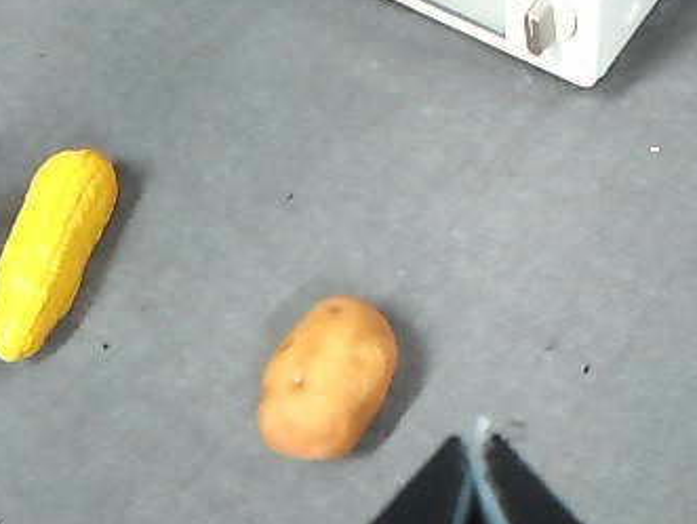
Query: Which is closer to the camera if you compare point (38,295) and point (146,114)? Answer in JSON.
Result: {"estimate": "point (38,295)"}
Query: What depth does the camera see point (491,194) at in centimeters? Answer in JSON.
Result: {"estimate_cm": 58.2}
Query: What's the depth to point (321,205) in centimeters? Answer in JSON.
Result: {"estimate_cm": 59.8}
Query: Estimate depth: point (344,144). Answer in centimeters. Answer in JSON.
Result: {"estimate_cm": 61.7}
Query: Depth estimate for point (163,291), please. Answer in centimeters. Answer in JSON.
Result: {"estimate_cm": 58.7}
